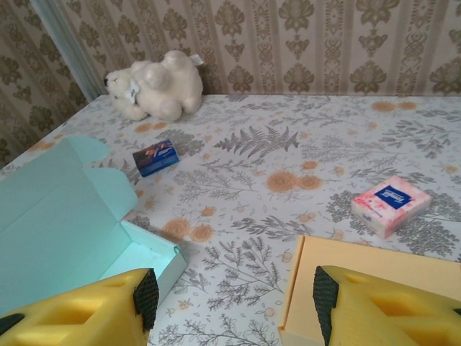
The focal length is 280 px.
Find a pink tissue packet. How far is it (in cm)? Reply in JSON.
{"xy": [394, 202], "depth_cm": 33.0}
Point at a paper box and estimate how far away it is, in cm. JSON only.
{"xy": [434, 275], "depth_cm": 24.9}
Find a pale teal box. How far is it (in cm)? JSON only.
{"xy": [66, 239], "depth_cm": 30.5}
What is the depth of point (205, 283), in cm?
33.0
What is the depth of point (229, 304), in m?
0.31
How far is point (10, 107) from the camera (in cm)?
69.3
